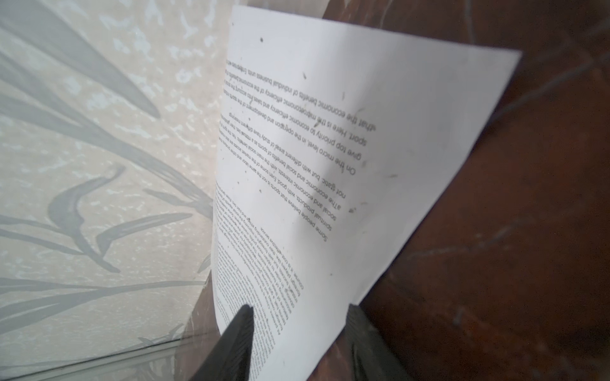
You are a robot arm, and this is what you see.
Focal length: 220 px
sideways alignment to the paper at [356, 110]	Right by 0.028 meters.
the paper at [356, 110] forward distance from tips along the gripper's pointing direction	0.040 meters.
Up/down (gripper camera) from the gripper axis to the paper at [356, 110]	Up.
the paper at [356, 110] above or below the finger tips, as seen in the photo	Above.
